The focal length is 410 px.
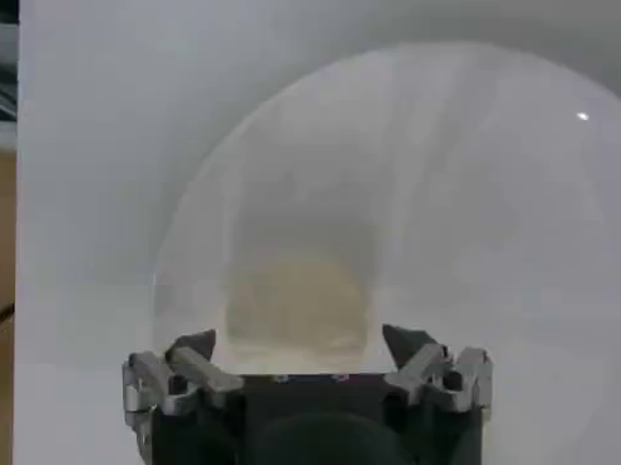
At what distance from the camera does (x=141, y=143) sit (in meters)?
0.235

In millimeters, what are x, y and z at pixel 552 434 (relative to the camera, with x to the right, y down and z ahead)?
(146, 122, 257)

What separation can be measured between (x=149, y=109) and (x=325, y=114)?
0.336ft

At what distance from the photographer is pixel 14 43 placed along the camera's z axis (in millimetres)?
670

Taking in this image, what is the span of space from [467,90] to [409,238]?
0.083 metres

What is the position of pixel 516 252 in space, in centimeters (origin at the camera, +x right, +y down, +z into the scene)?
(11.7, 1.1, 24.3)

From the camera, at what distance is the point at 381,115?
221 millimetres

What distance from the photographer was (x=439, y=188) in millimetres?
235

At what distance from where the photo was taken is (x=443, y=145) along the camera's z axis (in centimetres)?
22.7

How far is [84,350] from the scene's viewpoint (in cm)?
24.9

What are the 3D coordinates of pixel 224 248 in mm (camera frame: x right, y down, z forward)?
(-49, 9, 230)

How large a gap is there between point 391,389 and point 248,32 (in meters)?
0.199

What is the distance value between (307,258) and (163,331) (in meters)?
0.093

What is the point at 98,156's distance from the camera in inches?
9.27

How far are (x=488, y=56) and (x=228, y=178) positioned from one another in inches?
5.70

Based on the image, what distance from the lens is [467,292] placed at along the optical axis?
246 millimetres

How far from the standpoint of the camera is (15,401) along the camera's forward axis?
0.828 ft

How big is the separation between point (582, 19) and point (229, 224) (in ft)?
0.732
